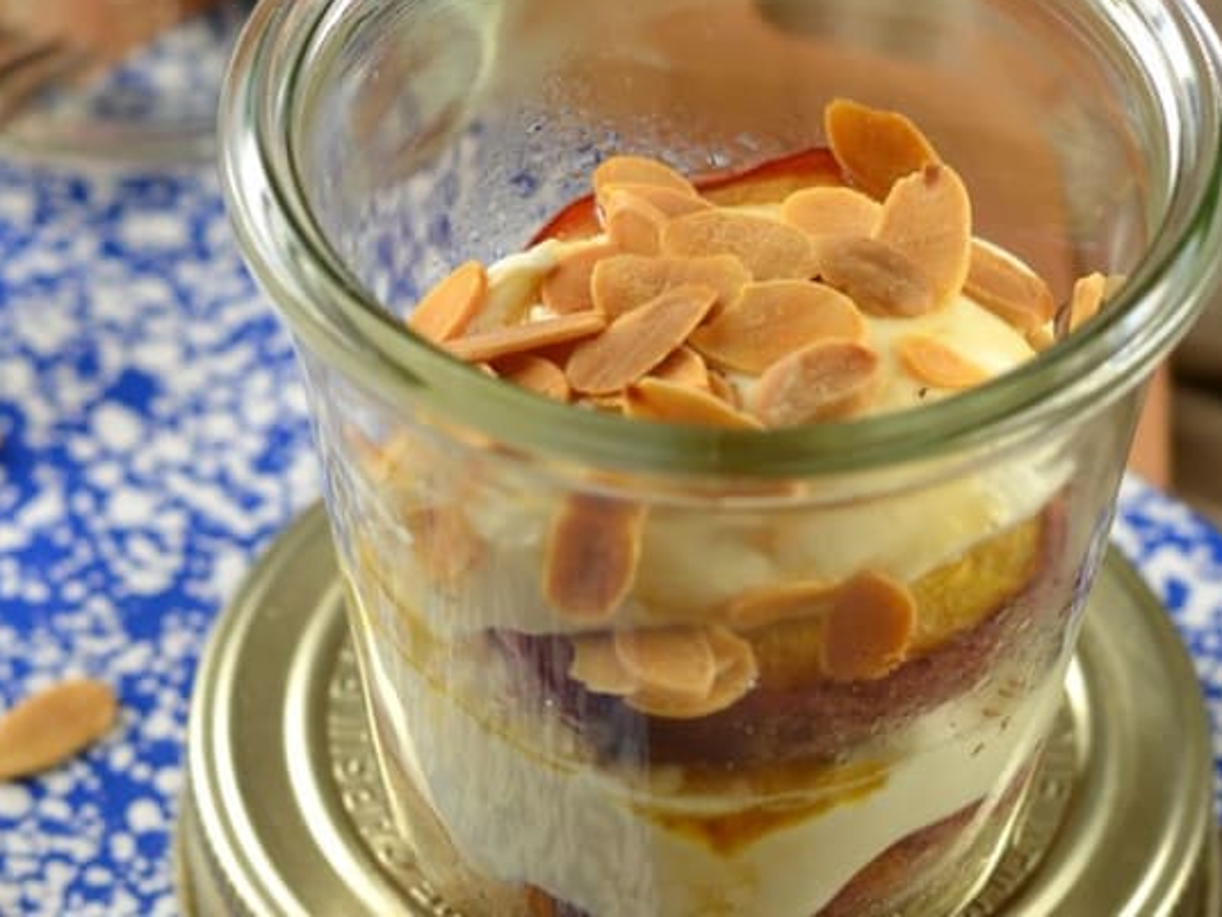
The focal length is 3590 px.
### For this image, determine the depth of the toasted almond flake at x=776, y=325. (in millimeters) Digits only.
366

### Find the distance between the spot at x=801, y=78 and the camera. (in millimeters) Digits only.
412

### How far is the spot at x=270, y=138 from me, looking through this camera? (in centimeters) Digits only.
36

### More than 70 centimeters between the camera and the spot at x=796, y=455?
No

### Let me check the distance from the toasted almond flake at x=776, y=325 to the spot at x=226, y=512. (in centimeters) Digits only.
11

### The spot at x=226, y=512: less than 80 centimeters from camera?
Yes

